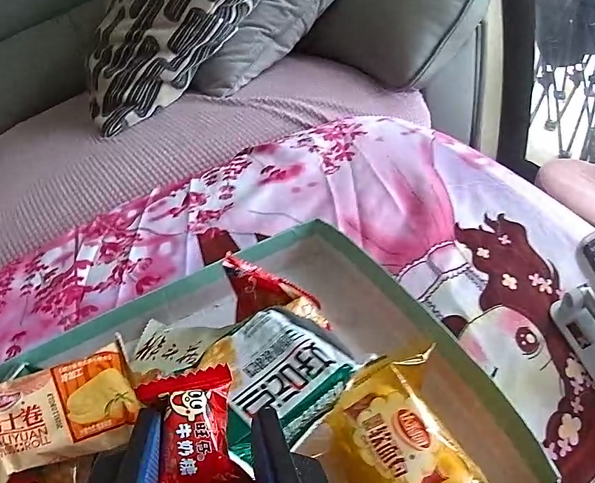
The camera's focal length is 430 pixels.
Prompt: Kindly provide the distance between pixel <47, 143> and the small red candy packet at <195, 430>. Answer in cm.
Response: 60.7 centimetres

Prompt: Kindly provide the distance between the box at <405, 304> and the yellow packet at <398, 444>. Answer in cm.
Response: 10.2 centimetres

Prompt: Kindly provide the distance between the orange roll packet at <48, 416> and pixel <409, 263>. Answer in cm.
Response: 24.3 centimetres

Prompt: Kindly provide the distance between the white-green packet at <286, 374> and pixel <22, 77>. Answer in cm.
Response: 91.8 centimetres

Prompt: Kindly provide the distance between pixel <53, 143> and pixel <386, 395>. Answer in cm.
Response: 58.3 centimetres

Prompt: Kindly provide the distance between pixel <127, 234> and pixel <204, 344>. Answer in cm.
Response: 18.8 centimetres

